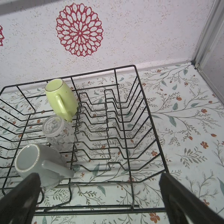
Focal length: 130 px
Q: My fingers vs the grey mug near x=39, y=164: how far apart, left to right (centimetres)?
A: left 12.1 cm
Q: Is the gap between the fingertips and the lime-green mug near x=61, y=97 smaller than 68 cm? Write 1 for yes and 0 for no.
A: 1
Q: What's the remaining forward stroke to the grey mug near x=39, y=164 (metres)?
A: about 0.110 m
